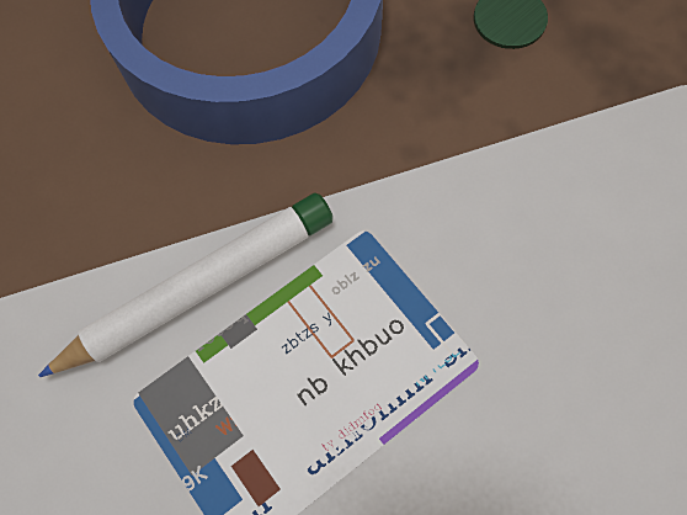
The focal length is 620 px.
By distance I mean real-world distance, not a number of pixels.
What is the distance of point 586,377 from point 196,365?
0.111 m

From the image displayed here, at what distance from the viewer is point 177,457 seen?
0.169 meters

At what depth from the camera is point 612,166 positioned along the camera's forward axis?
0.652ft

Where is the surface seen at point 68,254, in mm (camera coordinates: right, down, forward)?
(-86, -1, 193)

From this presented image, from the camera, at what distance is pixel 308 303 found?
7.24 inches

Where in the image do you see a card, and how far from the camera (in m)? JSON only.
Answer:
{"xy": [302, 391], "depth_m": 0.175}

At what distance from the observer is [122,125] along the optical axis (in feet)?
0.686

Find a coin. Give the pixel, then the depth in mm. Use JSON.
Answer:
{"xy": [510, 17], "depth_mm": 219}

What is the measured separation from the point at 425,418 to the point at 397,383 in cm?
1.2

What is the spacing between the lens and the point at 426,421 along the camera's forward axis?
0.565 feet

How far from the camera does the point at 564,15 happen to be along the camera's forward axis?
0.221 metres

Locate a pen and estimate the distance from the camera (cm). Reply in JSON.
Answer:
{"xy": [193, 283], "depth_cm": 17.7}

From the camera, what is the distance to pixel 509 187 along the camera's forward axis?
19.7 cm

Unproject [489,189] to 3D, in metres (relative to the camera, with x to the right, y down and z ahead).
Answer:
(0.046, -0.021, 0.197)

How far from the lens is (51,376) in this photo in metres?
0.178
